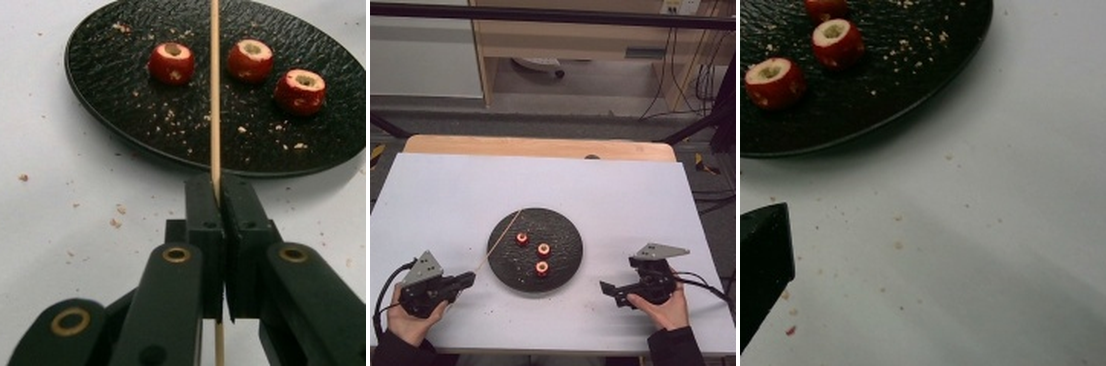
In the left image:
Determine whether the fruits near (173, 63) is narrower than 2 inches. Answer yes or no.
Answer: Yes.
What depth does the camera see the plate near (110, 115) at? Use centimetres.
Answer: 17.6 centimetres.
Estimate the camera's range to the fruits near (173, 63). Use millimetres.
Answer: 209 millimetres.
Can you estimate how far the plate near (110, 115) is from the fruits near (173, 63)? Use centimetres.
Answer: 6.1 centimetres.
